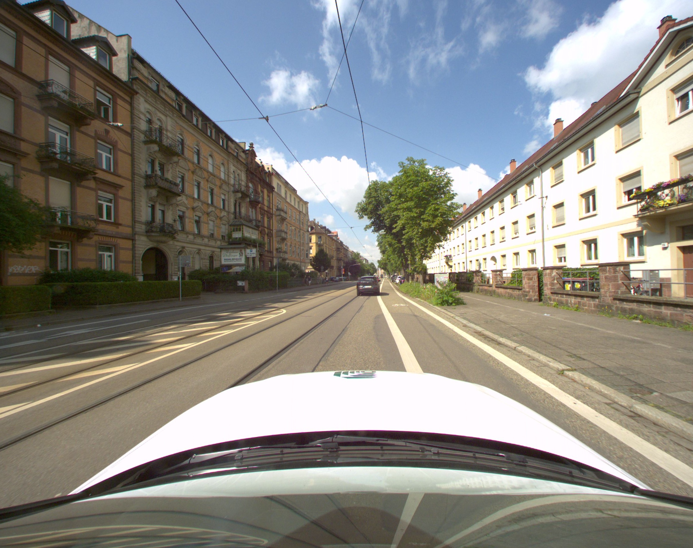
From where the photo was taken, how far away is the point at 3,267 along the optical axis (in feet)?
43.6

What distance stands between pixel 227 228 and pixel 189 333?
27.9m

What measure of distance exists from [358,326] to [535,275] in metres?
9.67

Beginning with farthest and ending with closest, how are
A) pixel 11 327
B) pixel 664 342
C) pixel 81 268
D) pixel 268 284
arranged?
pixel 268 284, pixel 81 268, pixel 11 327, pixel 664 342

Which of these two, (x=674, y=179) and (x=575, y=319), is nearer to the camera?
(x=575, y=319)

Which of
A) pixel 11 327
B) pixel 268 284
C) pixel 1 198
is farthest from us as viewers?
pixel 268 284

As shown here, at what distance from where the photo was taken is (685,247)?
37.1 feet

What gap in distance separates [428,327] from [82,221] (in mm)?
22261

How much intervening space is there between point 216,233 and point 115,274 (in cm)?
1391

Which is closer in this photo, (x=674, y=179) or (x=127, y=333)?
(x=127, y=333)

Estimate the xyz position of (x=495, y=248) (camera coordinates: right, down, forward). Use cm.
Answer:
(1673, -278, 3000)

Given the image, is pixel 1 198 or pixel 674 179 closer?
pixel 1 198

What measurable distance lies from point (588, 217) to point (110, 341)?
77.7 feet

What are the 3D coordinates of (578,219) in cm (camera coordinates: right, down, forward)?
(1502, -346, 1717)

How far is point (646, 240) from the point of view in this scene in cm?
1270

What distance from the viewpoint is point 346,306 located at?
1320 centimetres

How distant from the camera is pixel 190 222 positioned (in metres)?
23.7

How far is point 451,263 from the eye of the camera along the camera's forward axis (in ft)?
161

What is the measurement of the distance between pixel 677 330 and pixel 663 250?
954 cm

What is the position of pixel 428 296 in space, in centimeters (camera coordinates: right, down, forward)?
(457, 143, 1538)

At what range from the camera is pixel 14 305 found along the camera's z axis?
9980 millimetres

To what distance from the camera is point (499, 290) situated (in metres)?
15.4

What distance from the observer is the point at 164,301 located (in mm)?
16205
